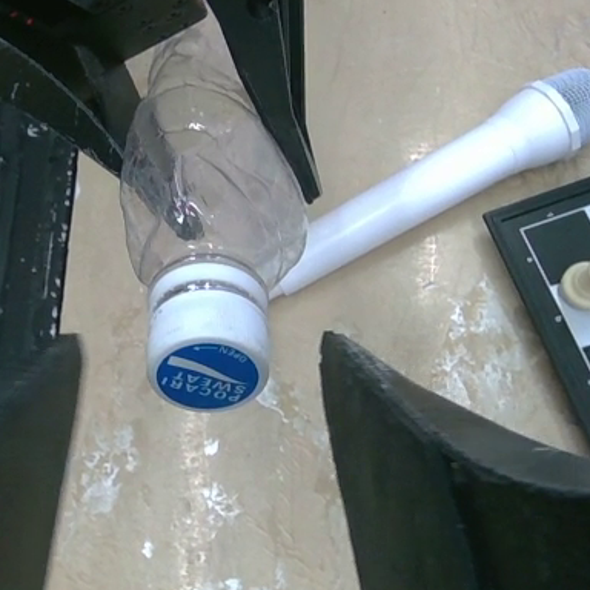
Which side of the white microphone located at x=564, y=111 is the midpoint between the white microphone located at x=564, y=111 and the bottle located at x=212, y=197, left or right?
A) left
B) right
A
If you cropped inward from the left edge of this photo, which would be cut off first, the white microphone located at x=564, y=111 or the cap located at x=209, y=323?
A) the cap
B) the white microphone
A
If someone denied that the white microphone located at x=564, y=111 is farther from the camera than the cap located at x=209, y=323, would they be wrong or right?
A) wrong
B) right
A
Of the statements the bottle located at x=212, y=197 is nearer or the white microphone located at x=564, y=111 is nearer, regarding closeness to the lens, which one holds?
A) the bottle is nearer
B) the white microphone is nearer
A
